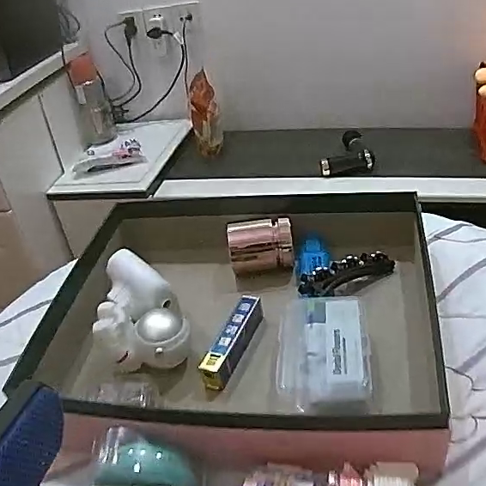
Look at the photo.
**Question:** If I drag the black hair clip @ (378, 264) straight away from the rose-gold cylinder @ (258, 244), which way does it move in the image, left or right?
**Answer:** Right.

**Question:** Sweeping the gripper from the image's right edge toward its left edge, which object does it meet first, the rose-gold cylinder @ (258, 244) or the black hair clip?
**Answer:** The black hair clip.

